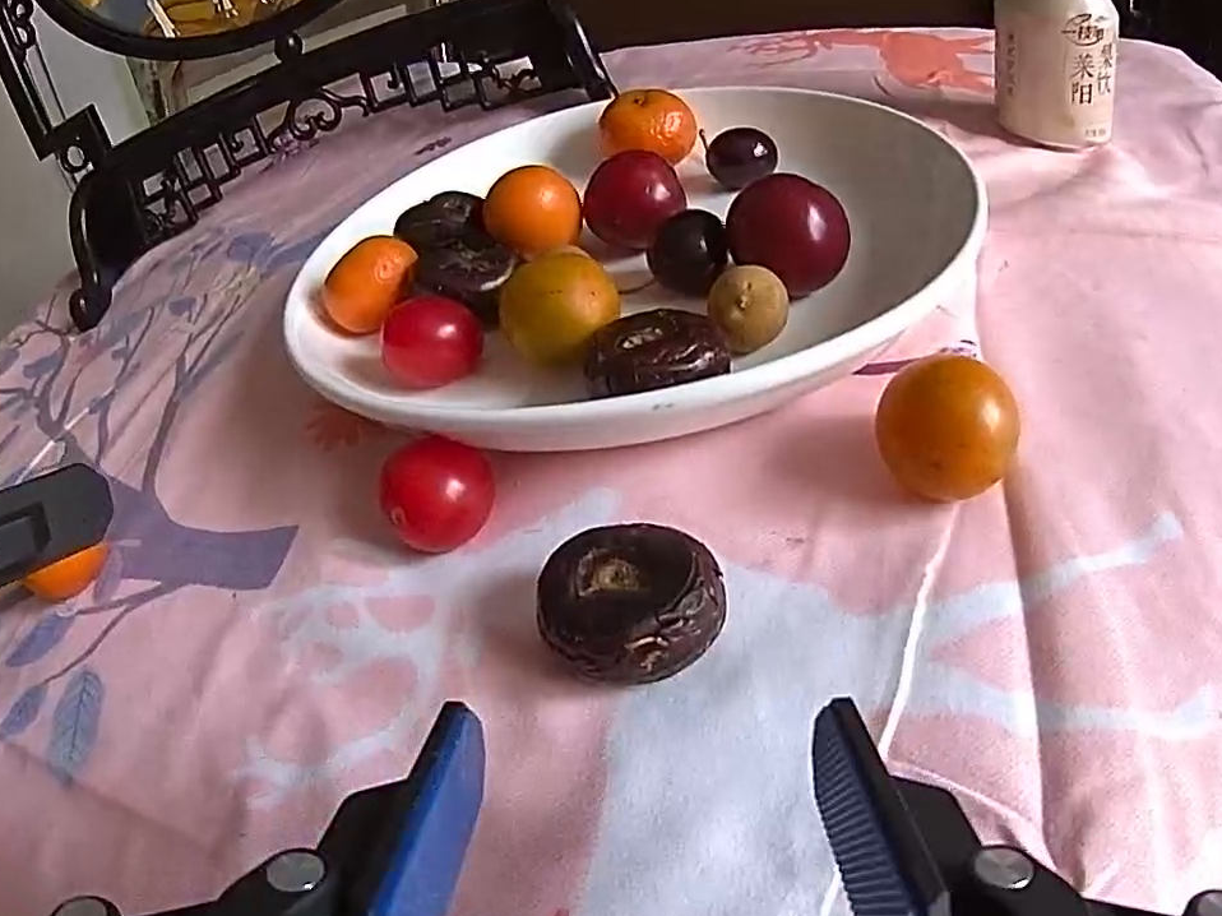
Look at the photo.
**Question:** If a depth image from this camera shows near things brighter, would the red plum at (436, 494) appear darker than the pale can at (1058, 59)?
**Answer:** No

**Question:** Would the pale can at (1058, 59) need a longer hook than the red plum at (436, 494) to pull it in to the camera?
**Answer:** Yes

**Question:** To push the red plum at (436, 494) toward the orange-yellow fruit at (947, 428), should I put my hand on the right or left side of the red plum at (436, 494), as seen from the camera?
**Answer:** Left

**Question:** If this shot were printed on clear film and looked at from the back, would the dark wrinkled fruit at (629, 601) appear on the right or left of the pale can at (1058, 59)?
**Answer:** Right

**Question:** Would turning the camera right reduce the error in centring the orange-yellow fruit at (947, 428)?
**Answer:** Yes

